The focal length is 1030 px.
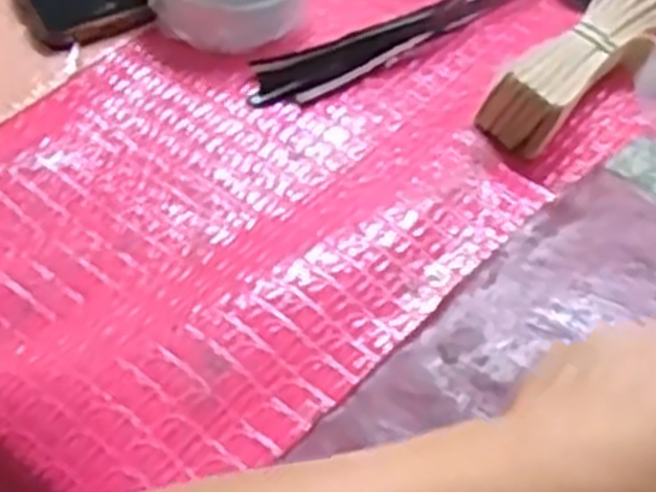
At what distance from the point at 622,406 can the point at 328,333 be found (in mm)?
190

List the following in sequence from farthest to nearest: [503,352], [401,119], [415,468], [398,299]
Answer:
[401,119]
[398,299]
[503,352]
[415,468]

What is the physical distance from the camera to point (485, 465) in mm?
312

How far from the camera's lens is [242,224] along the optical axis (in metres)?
0.56

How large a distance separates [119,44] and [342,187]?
19.2 cm

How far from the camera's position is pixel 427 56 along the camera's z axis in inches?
25.13

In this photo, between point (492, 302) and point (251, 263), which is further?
point (251, 263)

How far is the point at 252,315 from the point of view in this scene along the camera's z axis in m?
0.50

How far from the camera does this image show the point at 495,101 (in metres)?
0.57

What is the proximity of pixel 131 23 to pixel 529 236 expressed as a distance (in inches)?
12.11

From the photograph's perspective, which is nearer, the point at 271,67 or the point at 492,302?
the point at 492,302

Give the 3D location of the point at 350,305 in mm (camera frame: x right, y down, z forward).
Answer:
(11, 29, 510)

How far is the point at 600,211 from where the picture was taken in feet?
1.68

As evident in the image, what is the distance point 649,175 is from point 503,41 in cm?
16.6

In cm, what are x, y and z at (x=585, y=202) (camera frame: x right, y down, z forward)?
(13.1, -2.2, 51.7)

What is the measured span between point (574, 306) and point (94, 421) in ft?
0.74

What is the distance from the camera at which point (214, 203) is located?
1.861 ft

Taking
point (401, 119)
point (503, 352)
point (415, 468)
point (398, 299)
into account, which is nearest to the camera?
point (415, 468)

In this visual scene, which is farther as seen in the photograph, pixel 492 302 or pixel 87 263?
pixel 87 263

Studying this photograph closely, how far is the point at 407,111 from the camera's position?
61.2cm

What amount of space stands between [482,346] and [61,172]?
26.7 centimetres

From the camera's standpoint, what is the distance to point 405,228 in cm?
53.9

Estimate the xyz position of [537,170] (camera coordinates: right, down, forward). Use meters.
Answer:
(0.121, -0.043, 0.585)
